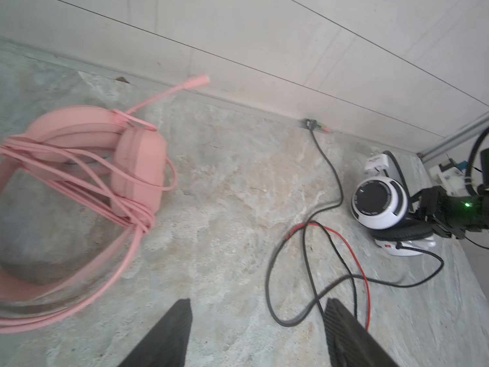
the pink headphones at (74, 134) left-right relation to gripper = left
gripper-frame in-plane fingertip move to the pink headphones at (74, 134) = 18.1 centimetres to the left; 3.2 centimetres up
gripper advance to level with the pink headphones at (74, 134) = 15.8 centimetres
